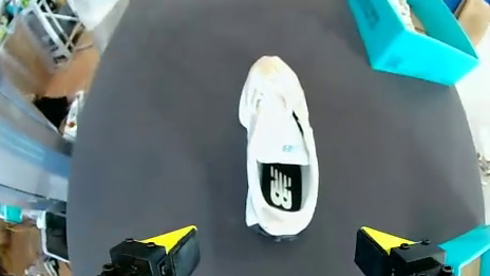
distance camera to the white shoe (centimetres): 26.5
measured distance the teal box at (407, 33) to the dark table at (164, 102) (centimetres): 47.3
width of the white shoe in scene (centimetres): 8.9
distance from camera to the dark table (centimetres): 36.3
